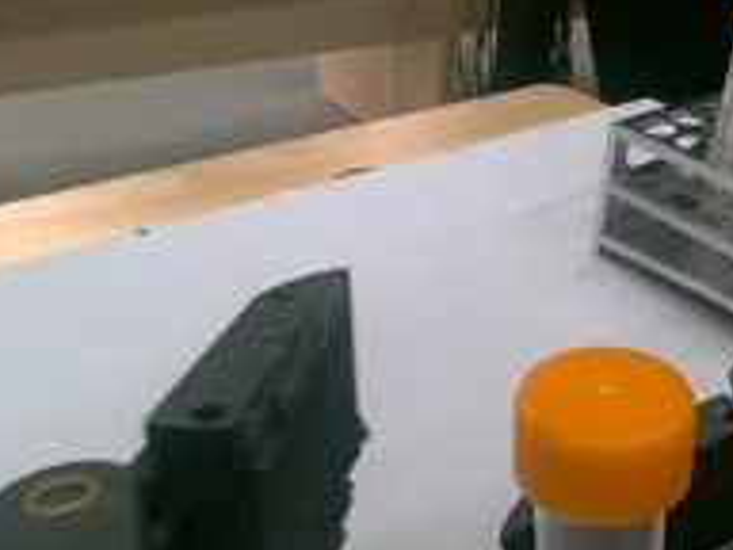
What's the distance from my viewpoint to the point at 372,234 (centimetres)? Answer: Approximately 44.6 centimetres
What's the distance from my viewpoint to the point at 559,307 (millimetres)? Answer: Approximately 388 millimetres
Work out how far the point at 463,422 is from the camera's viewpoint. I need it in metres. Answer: Approximately 0.321 metres
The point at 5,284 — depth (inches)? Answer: Approximately 15.9 inches
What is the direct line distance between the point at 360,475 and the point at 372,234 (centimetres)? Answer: Approximately 17.3 centimetres
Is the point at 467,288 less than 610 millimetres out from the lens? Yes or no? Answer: Yes
